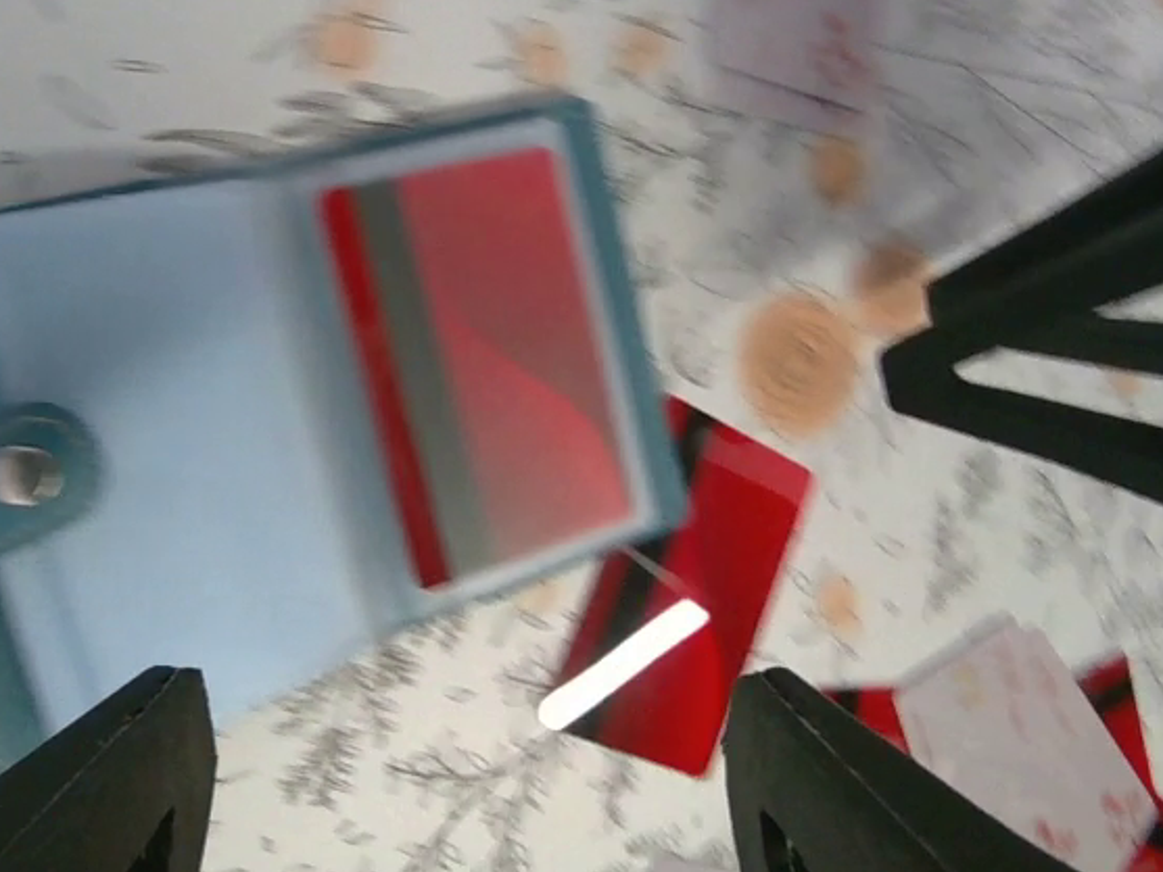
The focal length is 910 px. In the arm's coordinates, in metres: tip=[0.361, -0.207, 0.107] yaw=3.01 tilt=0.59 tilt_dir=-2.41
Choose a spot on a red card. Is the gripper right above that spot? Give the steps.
Red card: pixel (508, 364)
Spot straight below the gripper: (302, 574)
Error right in the picture: about 0.046 m
Error up in the picture: about 0.039 m
Picture right, in the arm's axes = (cos(yaw), sin(yaw)) = (cos(3.01), sin(3.01)) = (-0.991, 0.131)
Picture up, in the arm's axes = (-sin(yaw), cos(yaw)) = (-0.131, -0.991)
Move = error right * picture right + error up * picture up = 0.046 * (-0.991, 0.131) + 0.039 * (-0.131, -0.991) = (-0.051, -0.033) m
Target = tip + move = (0.361, -0.207) + (-0.051, -0.033) = (0.310, -0.240) m
Distance to move = sqrt((-0.051)^2 + (-0.033)^2) = 0.061 m
Lined up (within 0.02 m)? 0.061 >= 0.02, so no
